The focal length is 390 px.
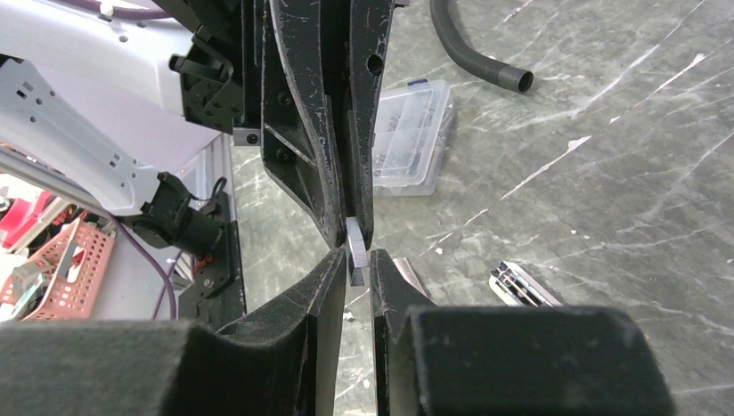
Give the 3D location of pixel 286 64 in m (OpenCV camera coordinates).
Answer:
(-0.033, -0.059, 0.160)

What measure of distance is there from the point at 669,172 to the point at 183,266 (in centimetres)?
63.9

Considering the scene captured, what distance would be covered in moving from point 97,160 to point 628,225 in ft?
1.730

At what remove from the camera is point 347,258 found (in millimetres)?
154

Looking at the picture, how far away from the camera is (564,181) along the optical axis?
0.346 m

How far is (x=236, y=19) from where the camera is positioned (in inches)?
9.84

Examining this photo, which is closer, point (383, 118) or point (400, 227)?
point (400, 227)

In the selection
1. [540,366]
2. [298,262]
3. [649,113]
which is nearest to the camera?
[540,366]

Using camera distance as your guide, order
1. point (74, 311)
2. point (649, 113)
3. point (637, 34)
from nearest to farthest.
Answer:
point (649, 113), point (637, 34), point (74, 311)

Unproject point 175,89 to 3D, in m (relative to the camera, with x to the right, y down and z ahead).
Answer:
(-0.143, -0.088, 0.288)

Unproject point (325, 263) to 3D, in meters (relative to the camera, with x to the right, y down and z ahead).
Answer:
(-0.013, 0.018, 0.123)

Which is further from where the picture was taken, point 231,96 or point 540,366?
point 231,96

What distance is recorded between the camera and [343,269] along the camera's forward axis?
0.134 metres

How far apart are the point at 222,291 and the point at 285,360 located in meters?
0.538

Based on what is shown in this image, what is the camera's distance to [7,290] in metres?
0.849

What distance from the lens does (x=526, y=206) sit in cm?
35.5

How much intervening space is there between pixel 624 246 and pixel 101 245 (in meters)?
0.920

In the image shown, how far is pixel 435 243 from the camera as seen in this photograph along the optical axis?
0.390m

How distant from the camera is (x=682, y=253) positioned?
270mm

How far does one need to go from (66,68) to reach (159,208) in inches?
9.52

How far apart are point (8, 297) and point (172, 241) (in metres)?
0.613

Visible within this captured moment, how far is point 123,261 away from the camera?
0.774 metres

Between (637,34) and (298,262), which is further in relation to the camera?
(298,262)
